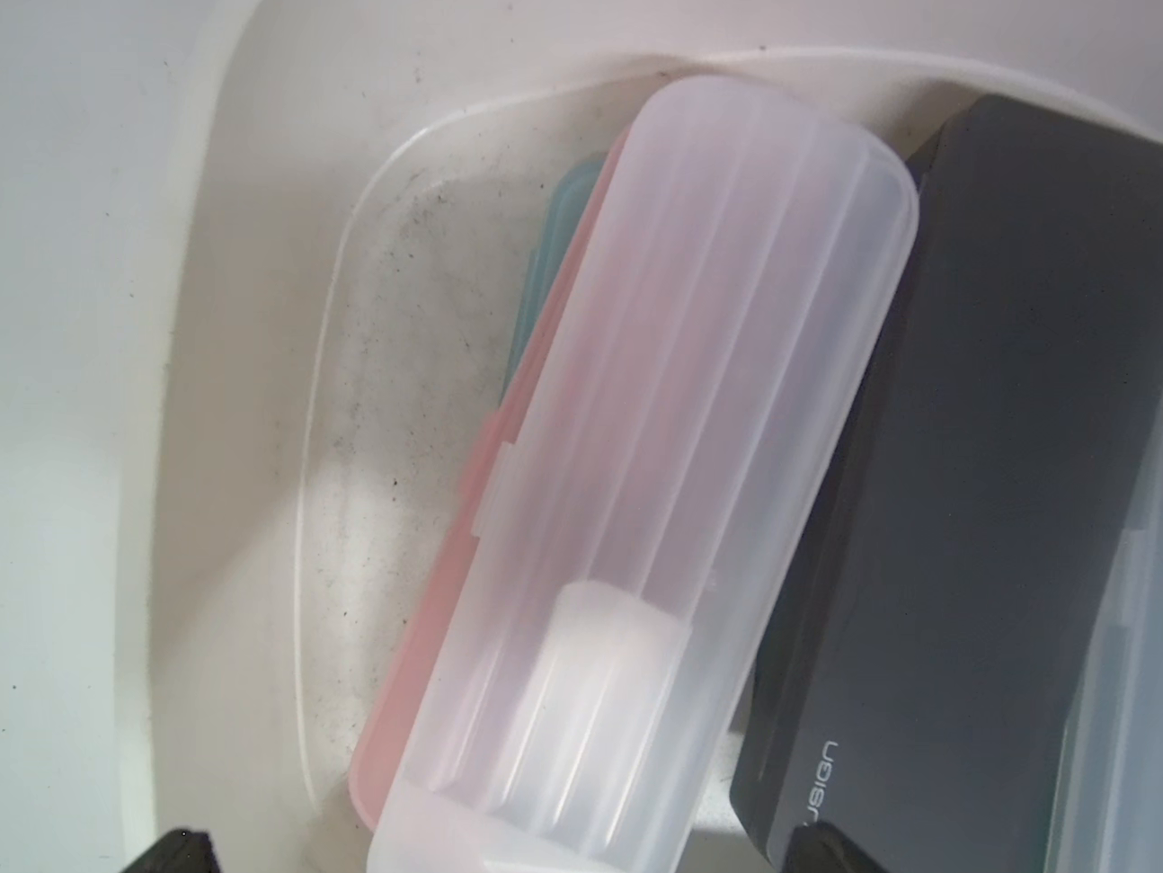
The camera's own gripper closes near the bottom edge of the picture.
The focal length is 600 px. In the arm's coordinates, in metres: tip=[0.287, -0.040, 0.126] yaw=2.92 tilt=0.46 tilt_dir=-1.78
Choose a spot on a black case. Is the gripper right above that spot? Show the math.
Black case: pixel (928, 634)
Going straight down, the gripper lands at: (508, 727)
Offset right in the picture: about 0.109 m
Offset up in the picture: about 0.020 m
Picture right, in the arm's axes = (cos(yaw), sin(yaw)) = (cos(2.92), sin(2.92)) = (-0.976, 0.220)
Picture up, in the arm's axes = (-sin(yaw), cos(yaw)) = (-0.220, -0.976)
Move = offset right * picture right + offset up * picture up = 0.109 * (-0.976, 0.220) + 0.020 * (-0.220, -0.976) = (-0.111, 0.004) m
Target = tip + move = (0.287, -0.040) + (-0.111, 0.004) = (0.176, -0.036) m
Length of the move = sqrt((-0.111)^2 + 0.004^2) = 0.111 m
Lined up (within 0.02 m)? 0.111 >= 0.02, so no
